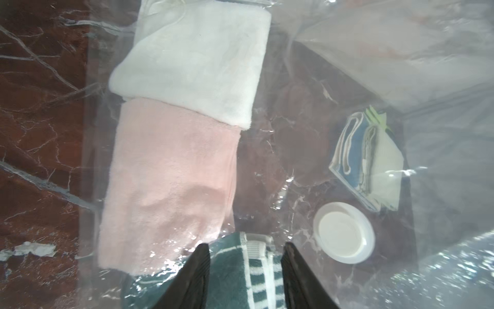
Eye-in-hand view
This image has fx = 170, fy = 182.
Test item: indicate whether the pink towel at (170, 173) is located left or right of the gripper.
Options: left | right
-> left
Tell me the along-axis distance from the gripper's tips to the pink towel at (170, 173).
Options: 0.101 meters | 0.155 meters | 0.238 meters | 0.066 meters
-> 0.101 meters
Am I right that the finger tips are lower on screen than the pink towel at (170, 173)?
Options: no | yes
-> yes
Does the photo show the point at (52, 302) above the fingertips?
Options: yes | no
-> no
